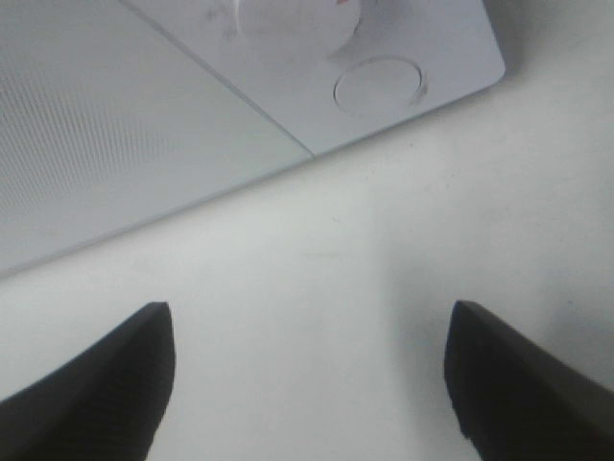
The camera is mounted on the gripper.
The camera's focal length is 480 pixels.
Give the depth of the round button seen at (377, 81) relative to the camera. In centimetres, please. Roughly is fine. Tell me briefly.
Around 18 centimeters.
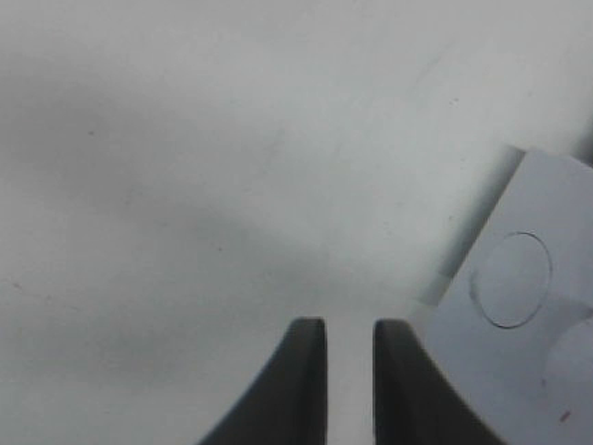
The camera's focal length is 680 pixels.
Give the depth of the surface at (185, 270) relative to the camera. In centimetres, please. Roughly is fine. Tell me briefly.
Around 26 centimeters.
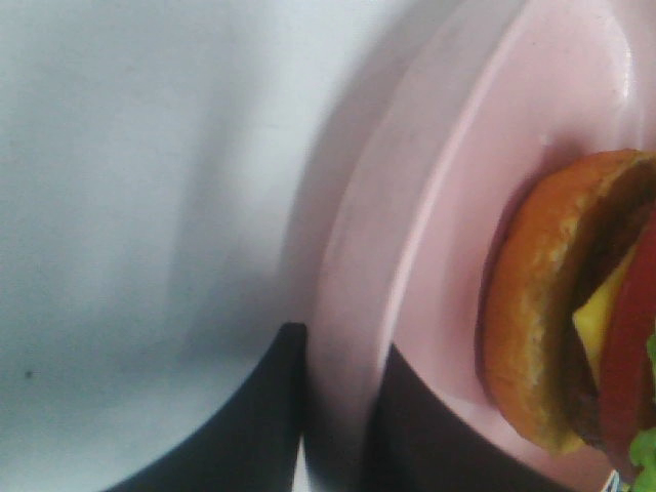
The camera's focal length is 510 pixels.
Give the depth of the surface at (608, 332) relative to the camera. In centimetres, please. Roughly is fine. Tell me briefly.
Around 13 centimeters.
